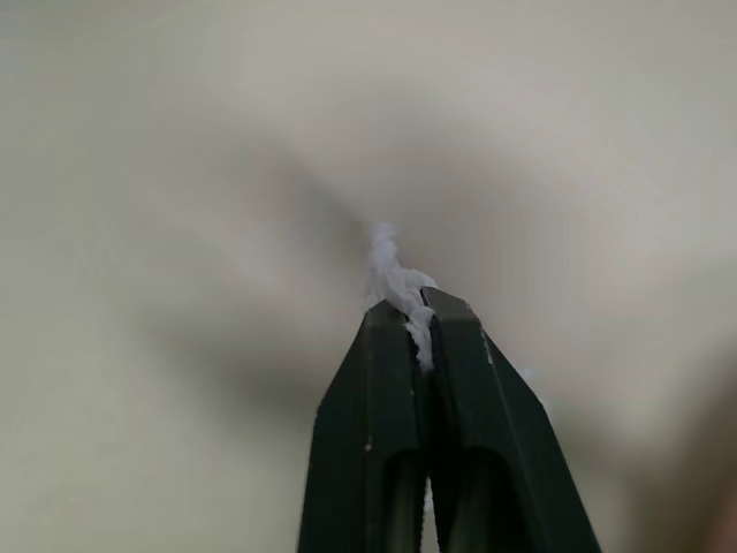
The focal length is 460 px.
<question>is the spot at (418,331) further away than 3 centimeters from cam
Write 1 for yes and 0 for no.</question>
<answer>1</answer>
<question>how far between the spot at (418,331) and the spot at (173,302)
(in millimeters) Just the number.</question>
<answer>72</answer>
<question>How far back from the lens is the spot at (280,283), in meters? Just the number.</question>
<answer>0.121</answer>
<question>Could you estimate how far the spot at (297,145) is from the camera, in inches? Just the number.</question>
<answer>5.3</answer>
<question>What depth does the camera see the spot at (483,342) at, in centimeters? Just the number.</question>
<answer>6.8</answer>
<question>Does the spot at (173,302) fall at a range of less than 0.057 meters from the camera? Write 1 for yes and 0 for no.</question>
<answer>0</answer>
